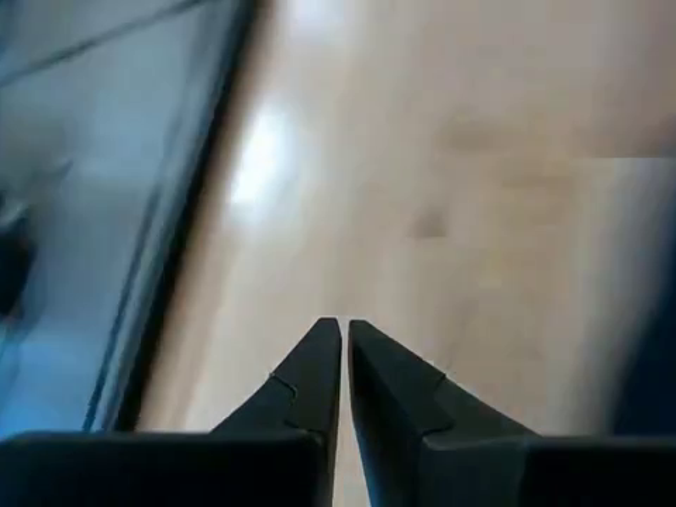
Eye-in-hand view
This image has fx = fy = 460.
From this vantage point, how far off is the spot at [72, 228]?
I'd estimate 2358 mm.
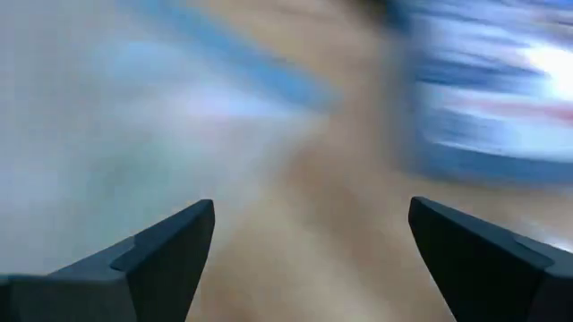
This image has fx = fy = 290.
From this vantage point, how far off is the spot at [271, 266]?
I'd estimate 188 mm.
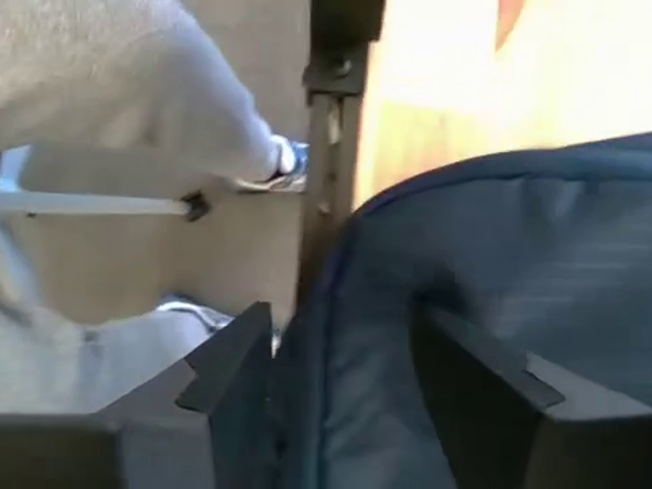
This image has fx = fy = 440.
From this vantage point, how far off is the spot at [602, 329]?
I'd estimate 165 mm.
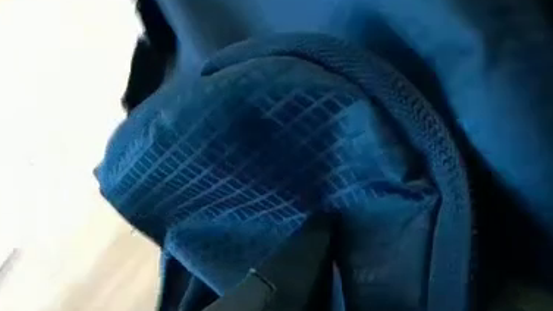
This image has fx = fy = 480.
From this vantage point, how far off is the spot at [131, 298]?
I'd estimate 230 mm.
